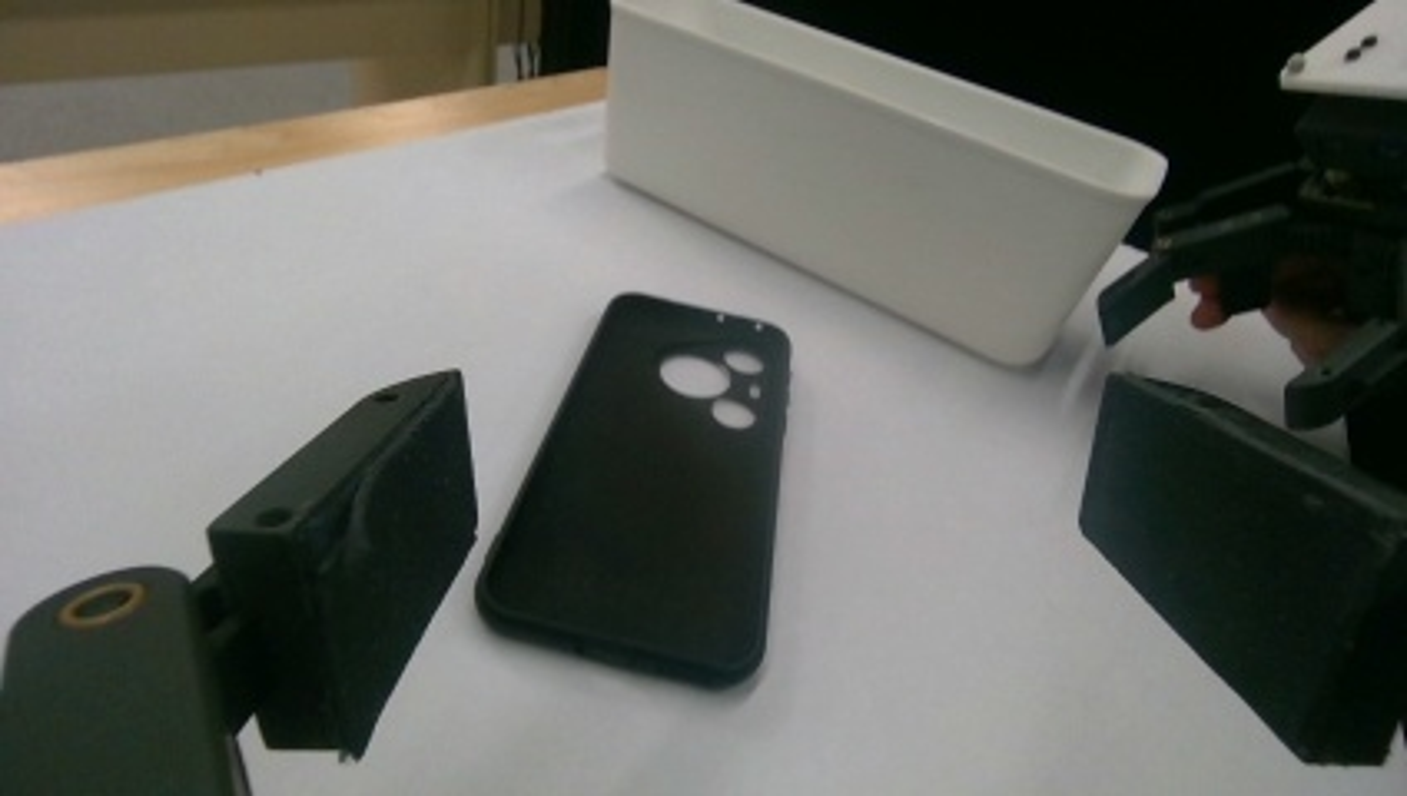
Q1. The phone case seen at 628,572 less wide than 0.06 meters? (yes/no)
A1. no

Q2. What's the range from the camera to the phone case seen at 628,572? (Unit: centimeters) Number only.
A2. 20.9

